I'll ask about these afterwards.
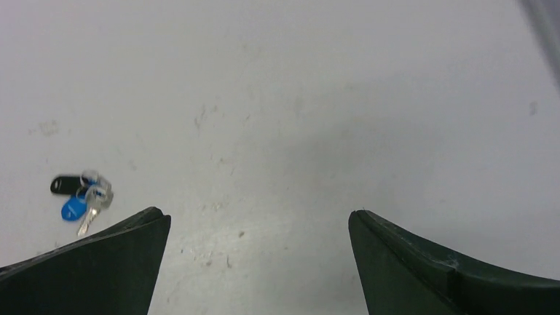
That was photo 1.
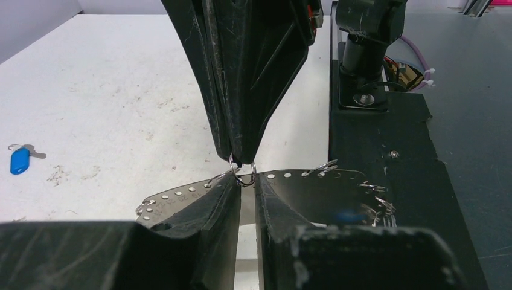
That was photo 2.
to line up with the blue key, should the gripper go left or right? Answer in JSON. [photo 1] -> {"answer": "left"}
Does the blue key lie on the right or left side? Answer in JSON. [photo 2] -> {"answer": "left"}
